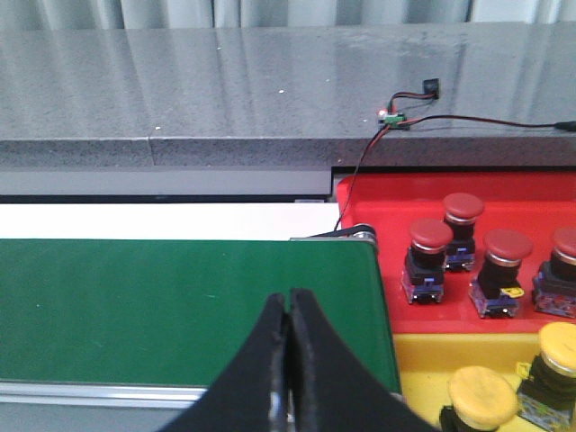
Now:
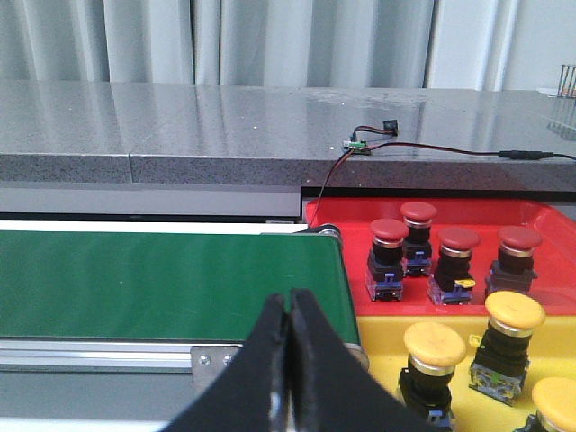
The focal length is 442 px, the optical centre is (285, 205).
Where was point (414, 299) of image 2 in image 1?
[454, 299]
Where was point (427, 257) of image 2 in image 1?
[469, 253]
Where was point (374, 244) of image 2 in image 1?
[414, 248]
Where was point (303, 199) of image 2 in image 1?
[334, 176]
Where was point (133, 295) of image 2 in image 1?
[161, 325]
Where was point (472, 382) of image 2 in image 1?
[515, 407]
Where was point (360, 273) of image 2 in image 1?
[396, 269]
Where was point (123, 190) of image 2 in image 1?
[146, 172]
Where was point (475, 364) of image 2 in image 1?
[521, 393]
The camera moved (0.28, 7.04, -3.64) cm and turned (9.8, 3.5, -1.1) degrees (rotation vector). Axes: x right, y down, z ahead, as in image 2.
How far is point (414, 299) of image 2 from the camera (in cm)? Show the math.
In image 1: (454, 299)
Lens distortion: small
Without the rotation = (454, 299) rotated by (-9.8, -3.5, 1.1) degrees = (429, 382)
Disparity in y = 382 − 299 = 83 px
Pixels from centre = 382 − 205 = 177 px
Depth = (focal length × move down − pixels from centre × move ahead) / disparity = (442 × 7.04 − 177 × (-3.64)) / 83 = (3111.68 − (-644.28)) / 83 = 3755.96 / 83 = 45.3 cm
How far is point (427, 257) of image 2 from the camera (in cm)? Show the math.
In image 1: (469, 253)
Lens distortion: small
Without the rotation = (469, 253) rotated by (-9.8, -3.5, 1.1) degrees = (442, 333)
Disparity in y = 333 − 257 = 76 px
Pixels from centre = 333 − 205 = 128 px
Depth = (focal length × move down − pixels from centre × move ahead) / disparity = (442 × 7.04 − 128 × (-3.64)) / 76 = (3111.68 − (-465.92)) / 76 = 3577.6 / 76 = 47.1 cm
